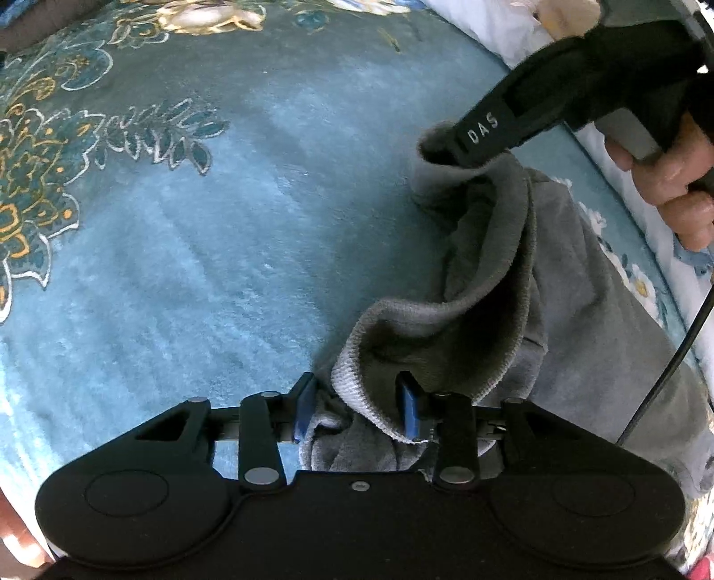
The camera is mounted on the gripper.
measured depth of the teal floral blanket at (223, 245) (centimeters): 16.9
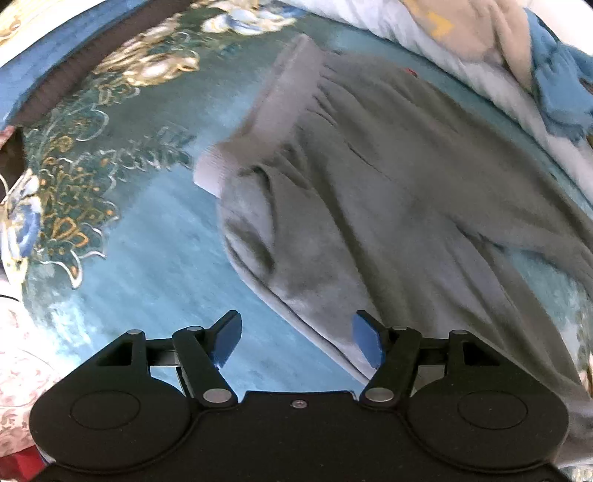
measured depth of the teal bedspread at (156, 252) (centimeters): 22.2
